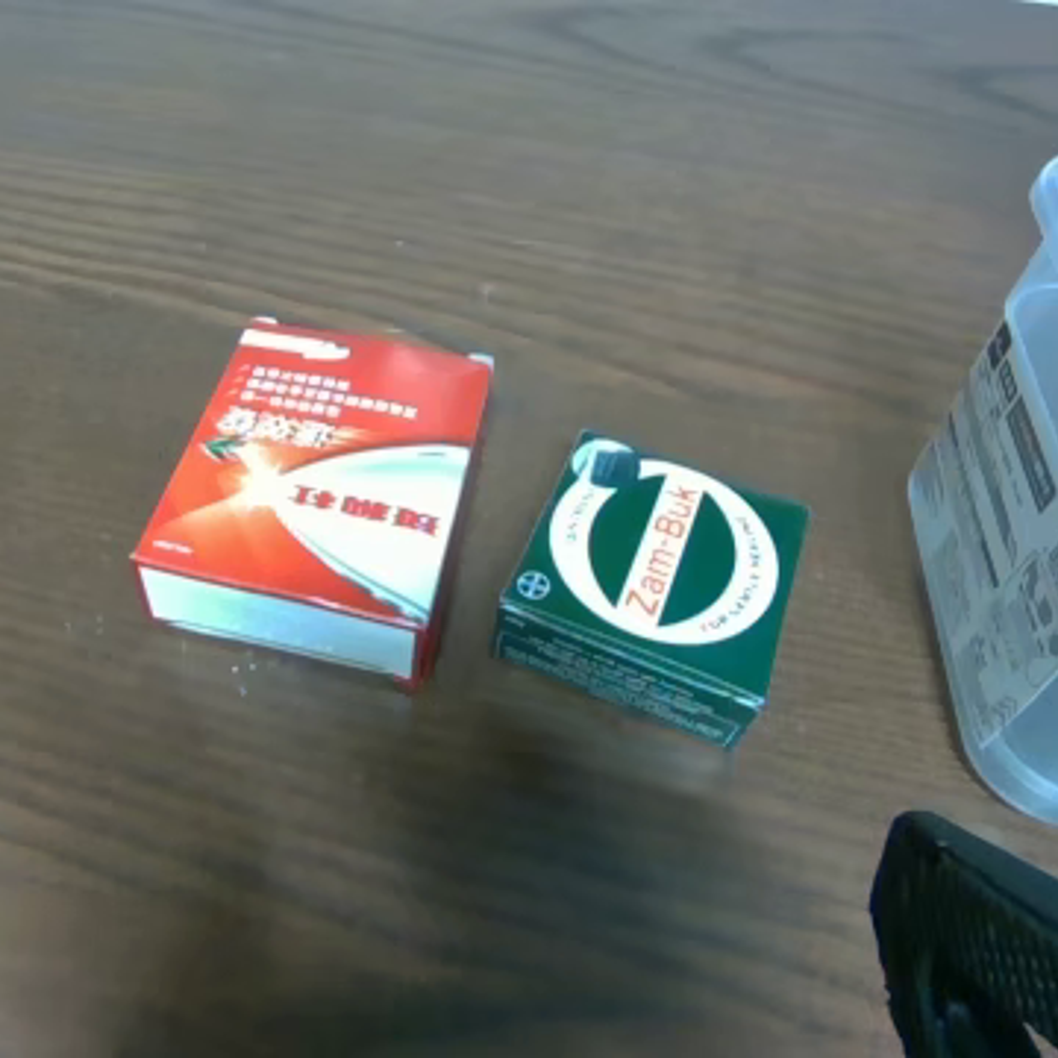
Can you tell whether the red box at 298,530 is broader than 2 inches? Yes
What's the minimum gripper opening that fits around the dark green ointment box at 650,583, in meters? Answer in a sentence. Measured across, the dark green ointment box at 650,583 comes to 0.061 meters.
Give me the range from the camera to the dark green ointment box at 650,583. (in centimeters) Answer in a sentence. The camera is separated from the dark green ointment box at 650,583 by 22.6 centimeters.
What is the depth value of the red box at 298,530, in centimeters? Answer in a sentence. Looking through the camera, the red box at 298,530 is about 22.7 centimeters away.
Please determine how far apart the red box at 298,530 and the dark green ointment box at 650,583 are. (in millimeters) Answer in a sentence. Between the red box at 298,530 and the dark green ointment box at 650,583, the distance is 84 millimeters.
